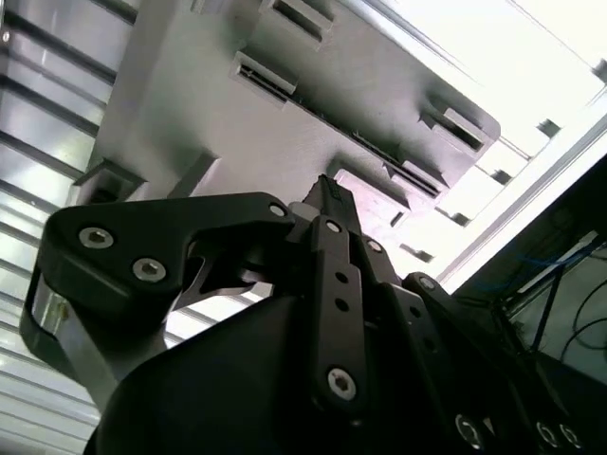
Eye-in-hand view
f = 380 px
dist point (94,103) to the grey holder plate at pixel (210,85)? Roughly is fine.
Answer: approximately 8 cm
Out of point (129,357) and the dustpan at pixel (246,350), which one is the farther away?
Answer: no dustpan in this image
